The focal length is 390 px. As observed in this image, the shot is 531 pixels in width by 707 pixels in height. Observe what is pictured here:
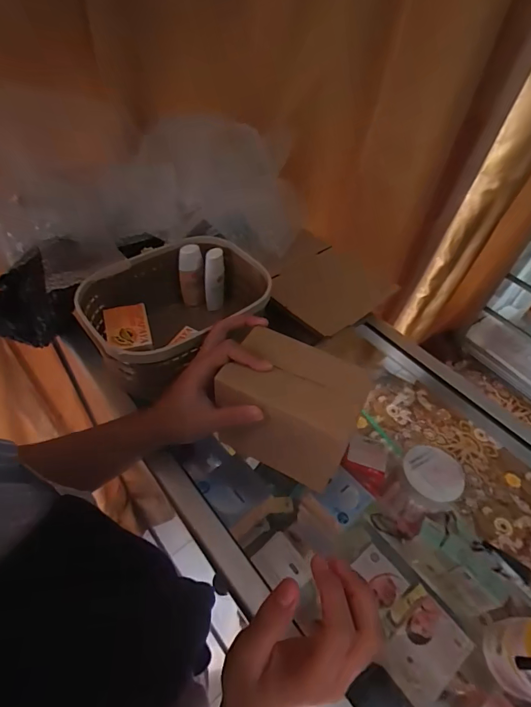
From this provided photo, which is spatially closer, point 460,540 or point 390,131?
point 460,540

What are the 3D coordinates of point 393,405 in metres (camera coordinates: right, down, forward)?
(0.557, 0.228, 1.702)

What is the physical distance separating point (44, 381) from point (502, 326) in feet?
6.013

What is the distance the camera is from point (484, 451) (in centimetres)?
158.3

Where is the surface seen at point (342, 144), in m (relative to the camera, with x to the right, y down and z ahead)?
(0.153, -0.417, 0.781)

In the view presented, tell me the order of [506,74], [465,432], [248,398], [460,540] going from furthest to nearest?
1. [465,432]
2. [506,74]
3. [460,540]
4. [248,398]

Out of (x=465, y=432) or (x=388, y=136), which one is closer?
(x=388, y=136)

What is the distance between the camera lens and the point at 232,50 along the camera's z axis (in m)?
0.483

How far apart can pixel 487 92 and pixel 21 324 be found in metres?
0.861

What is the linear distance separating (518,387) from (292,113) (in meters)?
1.595

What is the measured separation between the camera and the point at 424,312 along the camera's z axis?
1.375 m

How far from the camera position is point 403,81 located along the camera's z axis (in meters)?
0.674

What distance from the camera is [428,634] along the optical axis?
1.618 feet

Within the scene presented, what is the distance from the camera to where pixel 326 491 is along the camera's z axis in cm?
52.8

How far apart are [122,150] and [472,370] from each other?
1.723m

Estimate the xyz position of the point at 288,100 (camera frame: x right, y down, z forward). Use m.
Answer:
(0.037, -0.411, 0.636)

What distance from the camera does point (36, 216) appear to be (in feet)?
1.708

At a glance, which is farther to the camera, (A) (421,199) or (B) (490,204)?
(B) (490,204)

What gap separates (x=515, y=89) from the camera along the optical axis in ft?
2.314

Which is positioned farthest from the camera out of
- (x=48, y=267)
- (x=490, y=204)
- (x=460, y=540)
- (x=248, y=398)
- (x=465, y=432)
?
(x=465, y=432)

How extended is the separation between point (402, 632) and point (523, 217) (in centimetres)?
124.9

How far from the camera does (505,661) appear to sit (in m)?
0.472

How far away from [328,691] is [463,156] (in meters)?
0.929
